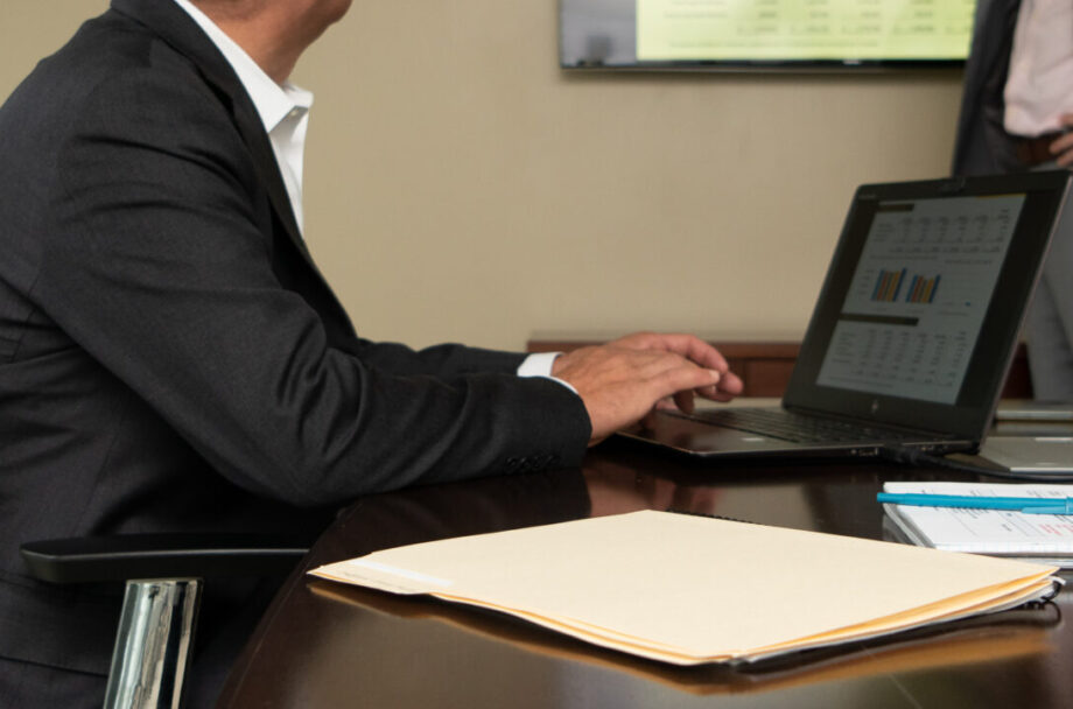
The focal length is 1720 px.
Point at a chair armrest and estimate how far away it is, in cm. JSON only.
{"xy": [160, 555], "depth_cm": 105.2}
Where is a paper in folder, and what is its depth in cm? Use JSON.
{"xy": [701, 581], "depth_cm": 89.7}
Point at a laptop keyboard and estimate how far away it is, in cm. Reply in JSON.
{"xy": [793, 425], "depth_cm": 142.4}
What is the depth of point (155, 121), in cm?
118.8
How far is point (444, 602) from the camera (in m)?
0.909
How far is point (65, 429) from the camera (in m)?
1.219
